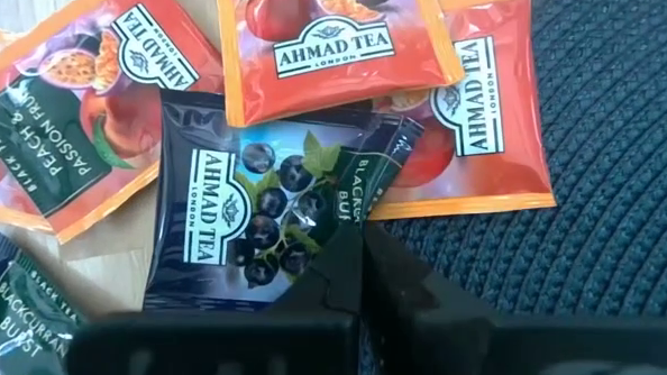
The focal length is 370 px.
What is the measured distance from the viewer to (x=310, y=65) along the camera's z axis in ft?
0.300

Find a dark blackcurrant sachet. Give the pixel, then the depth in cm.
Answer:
[247, 210], 9.4 cm

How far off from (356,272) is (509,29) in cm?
7.3

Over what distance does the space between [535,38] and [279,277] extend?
90 mm

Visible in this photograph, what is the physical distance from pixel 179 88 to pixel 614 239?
0.122 meters

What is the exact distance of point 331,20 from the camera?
0.094 meters

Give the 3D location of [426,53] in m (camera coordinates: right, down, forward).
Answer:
(0.023, -0.033, 0.090)

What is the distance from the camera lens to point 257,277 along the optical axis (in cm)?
9.4

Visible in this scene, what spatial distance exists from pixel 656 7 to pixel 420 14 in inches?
2.34

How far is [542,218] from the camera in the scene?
0.092 meters

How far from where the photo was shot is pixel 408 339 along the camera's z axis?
6.3cm

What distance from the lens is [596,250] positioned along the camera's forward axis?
3.62 inches

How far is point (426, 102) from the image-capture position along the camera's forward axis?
0.093m

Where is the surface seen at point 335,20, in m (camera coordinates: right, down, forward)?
(0.000, -0.043, 0.094)

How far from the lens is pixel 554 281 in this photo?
9.3 cm
